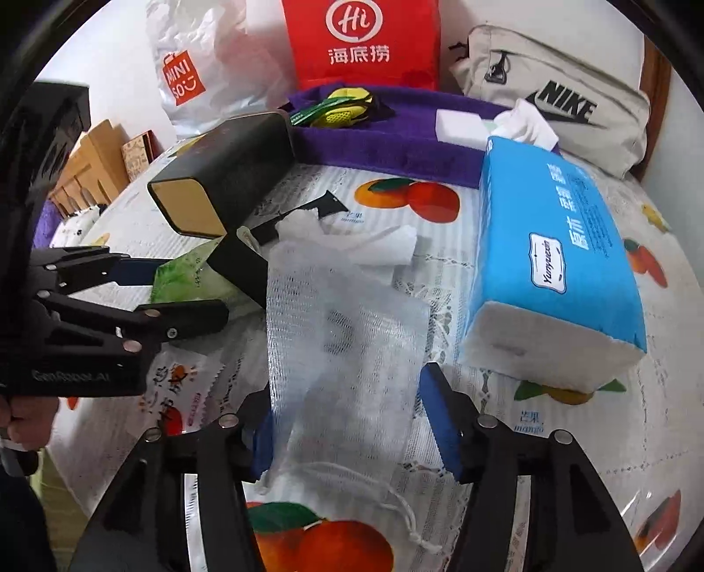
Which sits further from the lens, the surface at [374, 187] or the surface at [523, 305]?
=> My answer is the surface at [374, 187].
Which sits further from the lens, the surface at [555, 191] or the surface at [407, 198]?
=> My answer is the surface at [407, 198].
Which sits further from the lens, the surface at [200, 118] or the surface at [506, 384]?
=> My answer is the surface at [200, 118].
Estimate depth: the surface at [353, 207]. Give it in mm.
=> Roughly 200 millimeters.
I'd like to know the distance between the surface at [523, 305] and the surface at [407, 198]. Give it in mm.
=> About 149 millimeters, straight-line.
